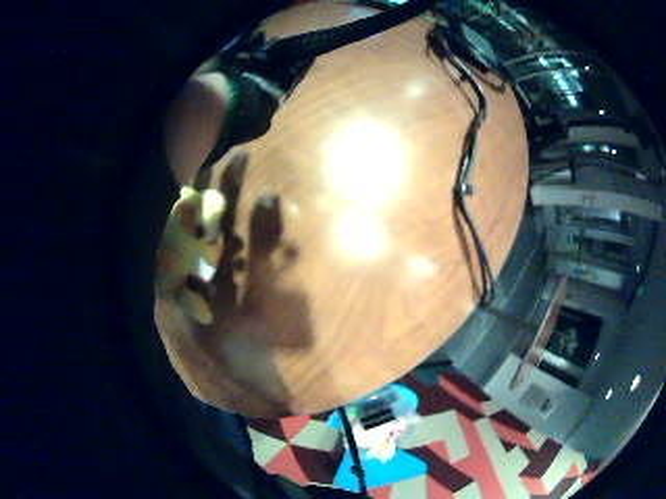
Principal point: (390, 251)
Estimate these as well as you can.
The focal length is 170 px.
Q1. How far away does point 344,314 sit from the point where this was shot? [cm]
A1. 9.3cm

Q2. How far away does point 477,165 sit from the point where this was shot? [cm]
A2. 12.8cm

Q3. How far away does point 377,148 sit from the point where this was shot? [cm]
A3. 8.9cm

